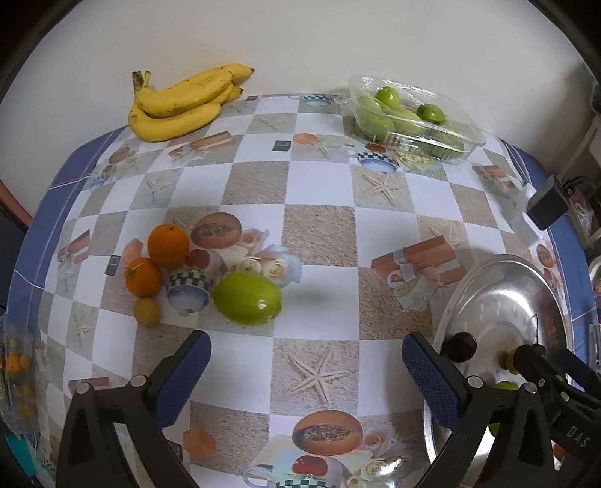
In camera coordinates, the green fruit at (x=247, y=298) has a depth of 151 mm.
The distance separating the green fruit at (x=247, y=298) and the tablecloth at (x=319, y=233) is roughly 91 mm.
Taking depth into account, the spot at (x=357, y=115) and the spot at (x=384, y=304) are 228 mm apart.
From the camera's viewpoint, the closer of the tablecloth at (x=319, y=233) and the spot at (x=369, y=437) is the spot at (x=369, y=437).
